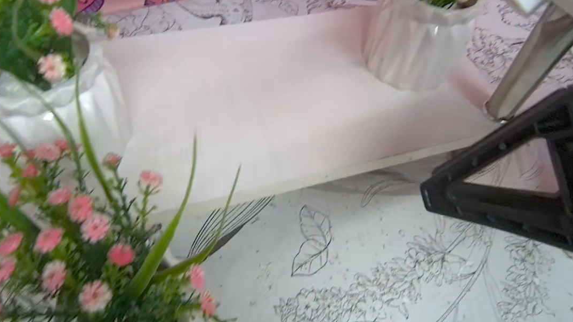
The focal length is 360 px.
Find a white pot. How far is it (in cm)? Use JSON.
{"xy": [417, 41], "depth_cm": 31.7}
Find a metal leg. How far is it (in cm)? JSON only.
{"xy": [559, 30], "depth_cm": 27.4}
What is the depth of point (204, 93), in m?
0.331
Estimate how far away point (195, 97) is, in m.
0.327
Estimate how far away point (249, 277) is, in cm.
30.1
